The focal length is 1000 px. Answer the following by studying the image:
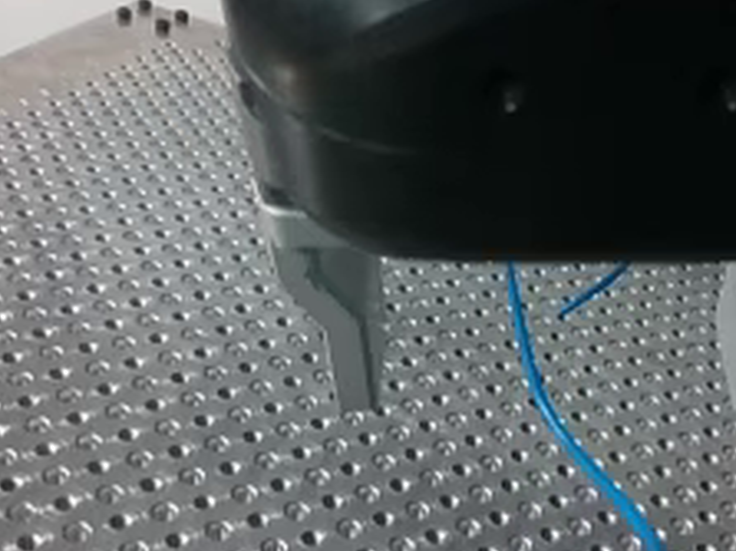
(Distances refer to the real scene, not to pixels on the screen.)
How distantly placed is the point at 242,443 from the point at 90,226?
0.175 meters

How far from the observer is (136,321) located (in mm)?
447

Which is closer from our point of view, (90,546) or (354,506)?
(90,546)

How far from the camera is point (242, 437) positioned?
1.293 ft

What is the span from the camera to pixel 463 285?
1.703 ft

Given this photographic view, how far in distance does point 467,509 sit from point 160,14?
539 millimetres

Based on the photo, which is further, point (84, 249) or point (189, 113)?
point (189, 113)

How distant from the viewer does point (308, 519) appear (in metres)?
0.360

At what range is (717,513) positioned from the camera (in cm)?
39.5

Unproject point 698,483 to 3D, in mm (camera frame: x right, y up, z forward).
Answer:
(139, -88, 409)

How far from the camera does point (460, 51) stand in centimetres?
7.6

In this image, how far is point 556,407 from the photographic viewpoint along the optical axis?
1.443 feet

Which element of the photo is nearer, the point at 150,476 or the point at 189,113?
the point at 150,476

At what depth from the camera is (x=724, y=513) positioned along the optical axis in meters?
0.399

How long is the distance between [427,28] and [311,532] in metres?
0.302

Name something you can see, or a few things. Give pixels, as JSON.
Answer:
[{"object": "blue cable", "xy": [582, 460]}]

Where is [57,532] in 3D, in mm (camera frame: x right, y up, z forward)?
(-101, -85, 339)

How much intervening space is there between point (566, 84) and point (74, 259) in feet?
1.430
